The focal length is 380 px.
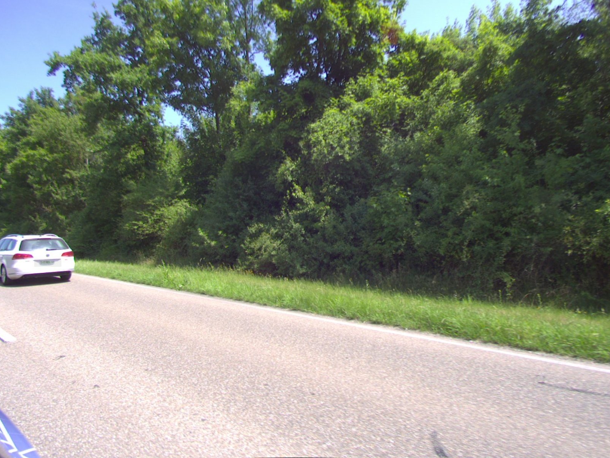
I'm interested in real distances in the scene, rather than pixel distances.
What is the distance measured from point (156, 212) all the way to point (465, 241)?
14.6 metres

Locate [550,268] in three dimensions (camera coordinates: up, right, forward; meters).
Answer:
(-0.85, 5.53, 8.68)

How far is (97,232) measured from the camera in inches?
937

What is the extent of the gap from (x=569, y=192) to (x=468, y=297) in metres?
3.44

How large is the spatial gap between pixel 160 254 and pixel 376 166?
468 inches

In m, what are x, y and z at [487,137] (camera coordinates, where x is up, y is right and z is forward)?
(2.93, 5.98, 12.58)

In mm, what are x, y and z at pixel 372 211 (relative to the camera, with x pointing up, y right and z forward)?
(534, 2150, 12169)

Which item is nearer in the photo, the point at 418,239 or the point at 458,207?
the point at 458,207

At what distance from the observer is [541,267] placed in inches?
351

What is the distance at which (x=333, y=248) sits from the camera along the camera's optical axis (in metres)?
11.8

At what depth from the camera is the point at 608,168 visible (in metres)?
9.18

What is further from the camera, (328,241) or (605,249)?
(328,241)

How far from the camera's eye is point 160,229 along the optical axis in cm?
1971

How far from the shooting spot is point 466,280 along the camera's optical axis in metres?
9.38

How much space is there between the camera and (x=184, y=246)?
1844cm

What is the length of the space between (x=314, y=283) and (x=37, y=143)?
3690 centimetres

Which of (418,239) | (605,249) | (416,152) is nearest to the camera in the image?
(605,249)

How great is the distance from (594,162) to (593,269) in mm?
2846

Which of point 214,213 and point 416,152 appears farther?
point 214,213

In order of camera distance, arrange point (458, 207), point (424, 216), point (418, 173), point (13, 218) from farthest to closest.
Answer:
point (13, 218), point (418, 173), point (424, 216), point (458, 207)

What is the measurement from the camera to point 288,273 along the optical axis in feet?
40.0

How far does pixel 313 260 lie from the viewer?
11918mm

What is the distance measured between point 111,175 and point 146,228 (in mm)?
6207
